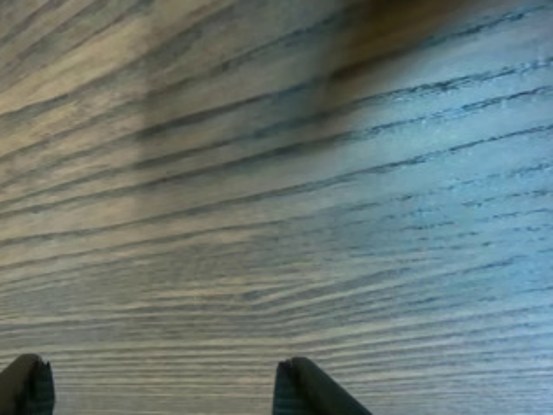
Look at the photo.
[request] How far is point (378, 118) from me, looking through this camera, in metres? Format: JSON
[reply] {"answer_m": 0.100}
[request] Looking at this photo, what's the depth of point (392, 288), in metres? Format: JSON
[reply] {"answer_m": 0.131}
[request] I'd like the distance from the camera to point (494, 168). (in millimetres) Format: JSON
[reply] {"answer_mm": 103}
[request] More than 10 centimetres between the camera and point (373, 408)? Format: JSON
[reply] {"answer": true}
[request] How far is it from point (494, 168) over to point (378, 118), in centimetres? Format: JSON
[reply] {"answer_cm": 2.1}
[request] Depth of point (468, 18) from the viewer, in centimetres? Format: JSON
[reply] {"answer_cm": 8.5}
